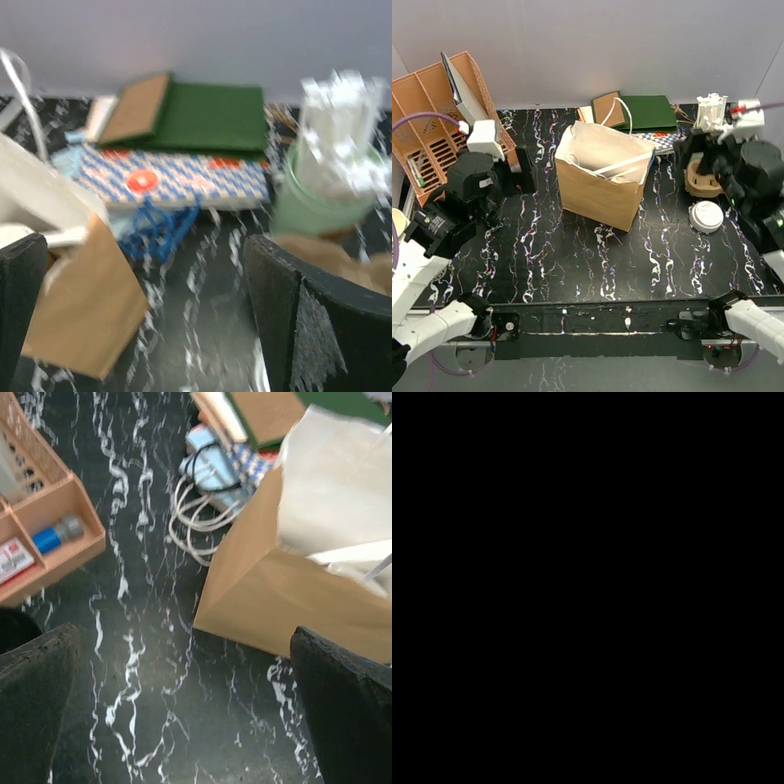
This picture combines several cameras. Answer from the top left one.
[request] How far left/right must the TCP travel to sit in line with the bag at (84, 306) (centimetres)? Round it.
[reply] 6 centimetres left
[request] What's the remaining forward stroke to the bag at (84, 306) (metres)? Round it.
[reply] 0.04 metres
